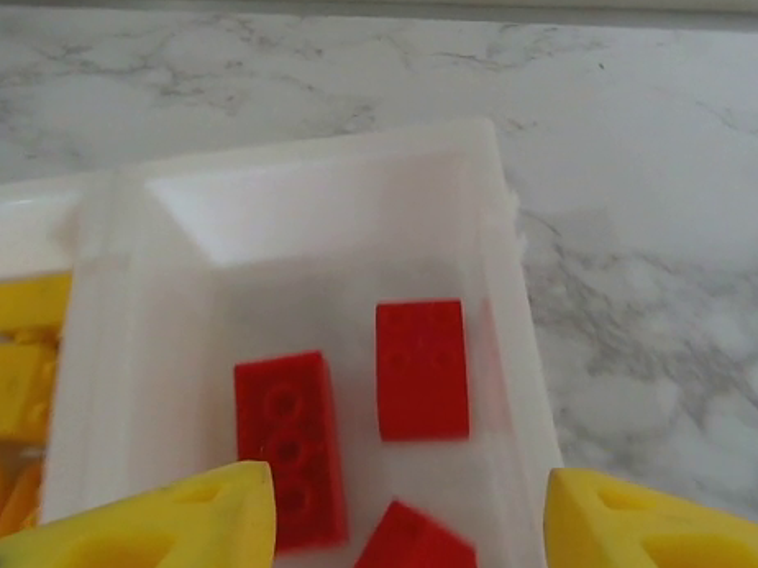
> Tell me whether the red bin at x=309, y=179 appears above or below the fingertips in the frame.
Above
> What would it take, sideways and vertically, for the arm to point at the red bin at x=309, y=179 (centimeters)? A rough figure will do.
Left: 3 centimeters / up: 0 centimeters
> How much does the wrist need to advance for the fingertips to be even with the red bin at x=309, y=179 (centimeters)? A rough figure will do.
13 centimeters
